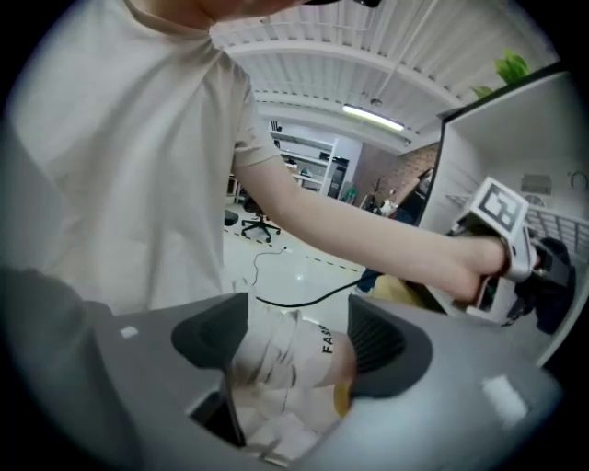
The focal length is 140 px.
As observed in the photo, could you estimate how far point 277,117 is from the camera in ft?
9.50

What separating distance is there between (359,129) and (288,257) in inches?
129.70

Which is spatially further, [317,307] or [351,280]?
[351,280]

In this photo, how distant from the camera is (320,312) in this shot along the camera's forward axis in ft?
3.51

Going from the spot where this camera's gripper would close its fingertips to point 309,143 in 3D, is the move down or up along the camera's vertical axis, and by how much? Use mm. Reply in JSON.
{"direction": "up", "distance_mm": 1998}

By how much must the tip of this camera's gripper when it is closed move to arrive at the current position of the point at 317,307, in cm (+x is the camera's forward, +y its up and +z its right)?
(100.1, -62.9, 19.2)

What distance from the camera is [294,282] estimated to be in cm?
130.2

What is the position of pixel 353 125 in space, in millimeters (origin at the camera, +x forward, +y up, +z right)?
(2673, 2446, 1342)

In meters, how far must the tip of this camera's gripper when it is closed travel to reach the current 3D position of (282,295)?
1.15

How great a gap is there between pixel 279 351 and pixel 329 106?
3715 mm

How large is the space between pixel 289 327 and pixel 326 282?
1.22m

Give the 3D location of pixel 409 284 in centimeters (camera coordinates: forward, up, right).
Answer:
(30.2, -15.1, 31.0)

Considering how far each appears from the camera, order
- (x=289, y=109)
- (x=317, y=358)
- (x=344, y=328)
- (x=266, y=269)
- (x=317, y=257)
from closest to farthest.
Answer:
(x=317, y=358)
(x=344, y=328)
(x=266, y=269)
(x=317, y=257)
(x=289, y=109)

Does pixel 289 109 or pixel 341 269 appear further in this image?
pixel 289 109

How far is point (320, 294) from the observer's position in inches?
49.02

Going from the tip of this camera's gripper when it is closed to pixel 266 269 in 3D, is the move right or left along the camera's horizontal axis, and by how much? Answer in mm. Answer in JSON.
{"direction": "left", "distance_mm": 302}

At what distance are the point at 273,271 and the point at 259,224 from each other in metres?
0.88

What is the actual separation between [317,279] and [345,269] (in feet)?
1.67

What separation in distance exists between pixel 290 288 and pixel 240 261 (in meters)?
0.57

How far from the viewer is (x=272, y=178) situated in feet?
0.72

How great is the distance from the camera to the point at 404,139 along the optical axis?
2520 millimetres

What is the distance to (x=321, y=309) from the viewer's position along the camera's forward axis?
3.609ft

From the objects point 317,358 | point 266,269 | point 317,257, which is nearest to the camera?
point 317,358

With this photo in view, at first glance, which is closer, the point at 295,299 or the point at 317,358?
the point at 317,358

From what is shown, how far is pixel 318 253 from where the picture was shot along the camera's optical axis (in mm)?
1970

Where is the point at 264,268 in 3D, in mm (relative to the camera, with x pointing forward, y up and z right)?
(1376, -397, -330)

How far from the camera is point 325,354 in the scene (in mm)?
248
